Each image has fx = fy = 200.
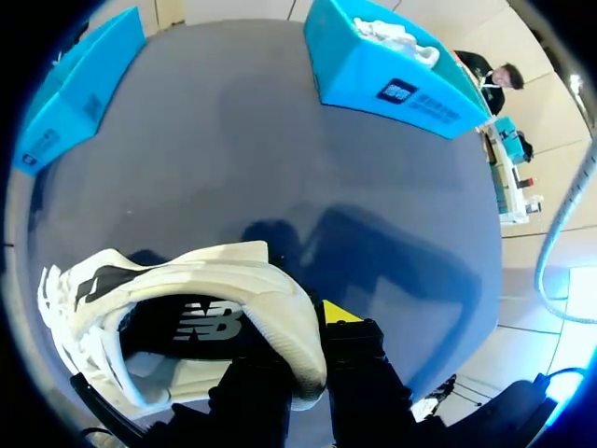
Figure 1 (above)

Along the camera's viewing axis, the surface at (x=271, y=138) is 9 in out.
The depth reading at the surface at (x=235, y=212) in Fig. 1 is 9 in.
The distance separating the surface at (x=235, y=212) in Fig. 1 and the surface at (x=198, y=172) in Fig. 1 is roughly 3 in.
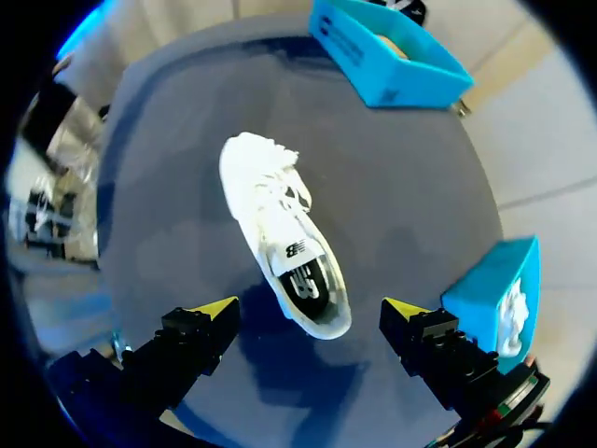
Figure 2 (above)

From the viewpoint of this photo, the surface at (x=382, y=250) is 12 in away.
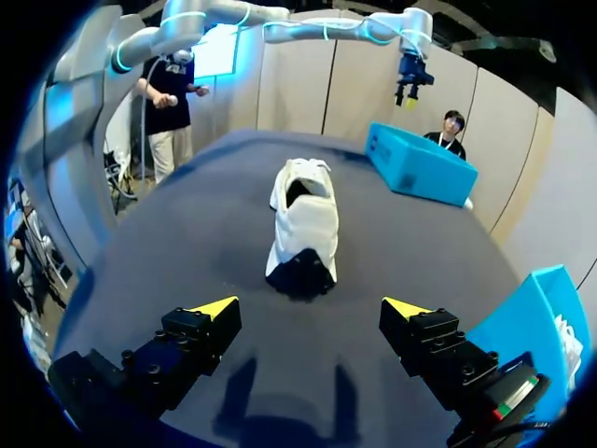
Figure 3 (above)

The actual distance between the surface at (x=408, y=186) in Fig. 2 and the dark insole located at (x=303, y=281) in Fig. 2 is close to 10 in.
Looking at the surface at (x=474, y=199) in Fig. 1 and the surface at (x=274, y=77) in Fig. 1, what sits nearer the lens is the surface at (x=274, y=77) in Fig. 1.
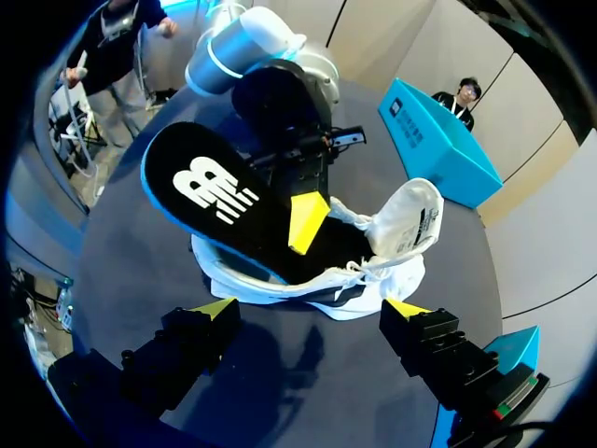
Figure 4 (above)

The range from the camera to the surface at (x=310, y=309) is 9 in.
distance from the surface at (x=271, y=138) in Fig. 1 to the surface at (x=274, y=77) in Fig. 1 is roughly 5 in
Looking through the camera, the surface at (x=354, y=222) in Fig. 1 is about 10 in away.
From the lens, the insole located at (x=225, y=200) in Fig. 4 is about 4 in away.
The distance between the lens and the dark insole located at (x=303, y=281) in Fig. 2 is 10 in.
